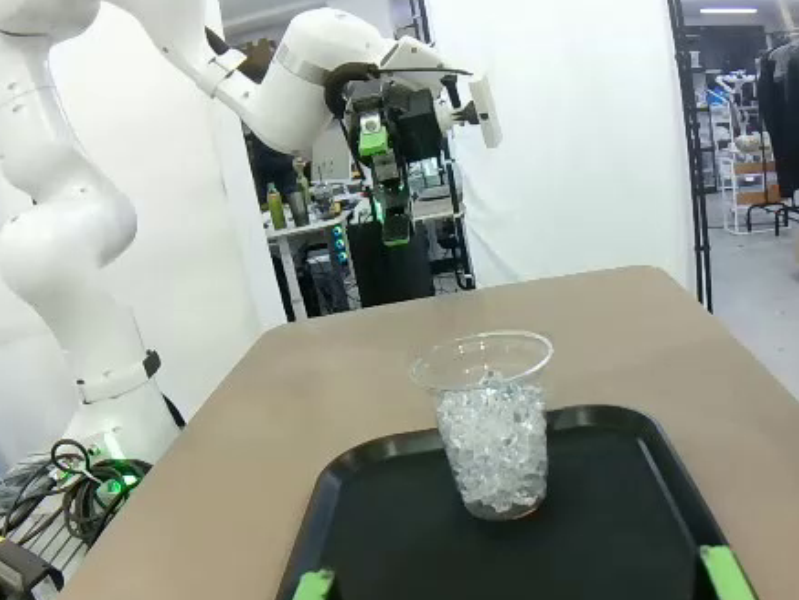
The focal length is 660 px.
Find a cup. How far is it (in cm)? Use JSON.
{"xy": [492, 447], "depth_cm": 40.1}
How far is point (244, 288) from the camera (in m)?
1.92
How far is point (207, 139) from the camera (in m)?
1.75
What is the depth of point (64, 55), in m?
1.60
